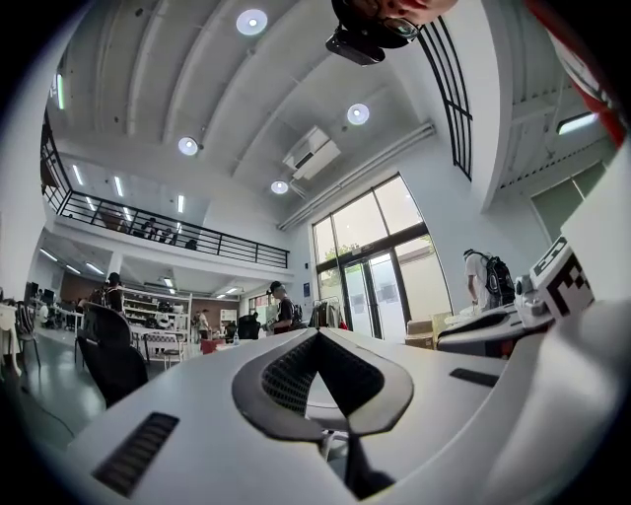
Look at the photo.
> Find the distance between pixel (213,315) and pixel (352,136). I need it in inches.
379.8 in.
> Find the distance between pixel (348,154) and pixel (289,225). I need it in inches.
138.1 in.
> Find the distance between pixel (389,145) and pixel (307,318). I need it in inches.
227.2 in.
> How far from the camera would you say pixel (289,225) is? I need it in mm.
6039 mm.
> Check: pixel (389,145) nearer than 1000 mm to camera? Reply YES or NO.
NO.
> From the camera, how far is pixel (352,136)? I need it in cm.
385.8 cm.
